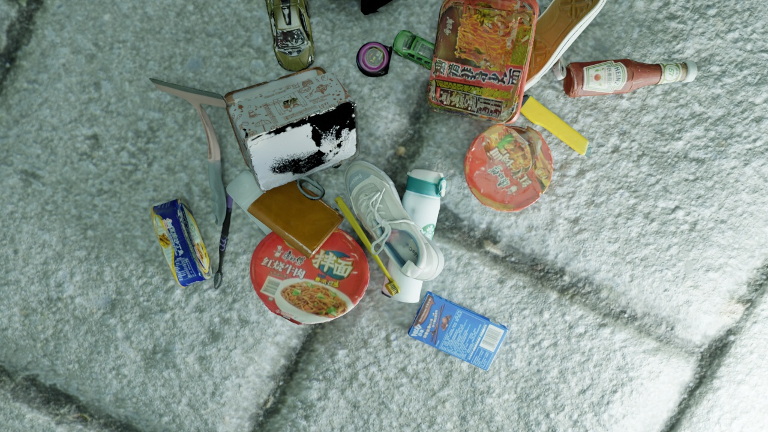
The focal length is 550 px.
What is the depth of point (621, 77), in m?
0.876
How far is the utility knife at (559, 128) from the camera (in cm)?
93.8
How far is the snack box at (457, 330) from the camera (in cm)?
97.6
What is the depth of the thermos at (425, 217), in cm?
93.4
